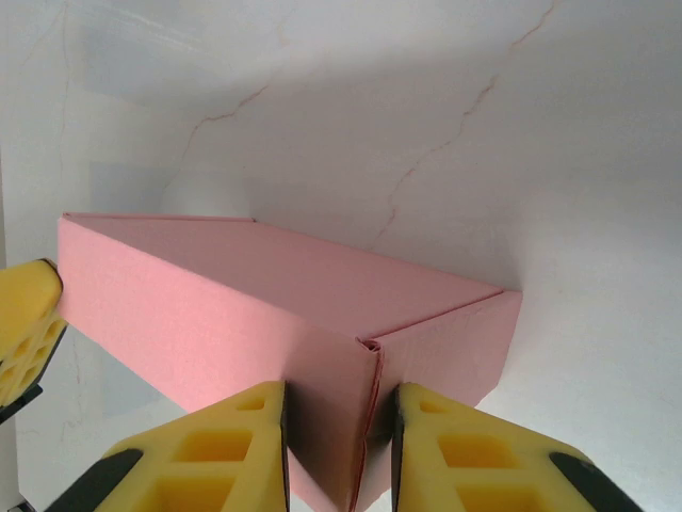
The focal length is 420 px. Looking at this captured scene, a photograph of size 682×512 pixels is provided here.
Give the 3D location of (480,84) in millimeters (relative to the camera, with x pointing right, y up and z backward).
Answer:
(55, 67, -162)

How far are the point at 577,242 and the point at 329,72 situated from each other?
136 mm

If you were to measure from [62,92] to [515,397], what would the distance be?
0.46 meters

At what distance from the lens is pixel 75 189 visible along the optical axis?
388 mm

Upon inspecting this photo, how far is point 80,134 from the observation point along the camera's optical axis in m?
0.38

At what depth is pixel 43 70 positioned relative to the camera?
0.42m

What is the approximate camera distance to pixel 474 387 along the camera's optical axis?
13.8 centimetres

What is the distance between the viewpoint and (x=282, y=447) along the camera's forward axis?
2.85 inches

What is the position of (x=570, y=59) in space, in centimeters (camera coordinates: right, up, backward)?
(8.0, 6.8, -14.3)

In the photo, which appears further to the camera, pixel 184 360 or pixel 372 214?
pixel 372 214

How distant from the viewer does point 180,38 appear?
27.7cm

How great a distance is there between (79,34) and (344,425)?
1.409 ft

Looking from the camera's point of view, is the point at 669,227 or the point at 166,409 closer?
the point at 669,227

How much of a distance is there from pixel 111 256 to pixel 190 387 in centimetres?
5.6

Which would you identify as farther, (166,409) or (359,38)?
(166,409)

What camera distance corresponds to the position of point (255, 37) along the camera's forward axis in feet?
0.77

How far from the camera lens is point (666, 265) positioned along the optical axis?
131 mm

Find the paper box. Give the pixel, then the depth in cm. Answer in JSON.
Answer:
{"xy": [214, 308], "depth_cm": 10.9}
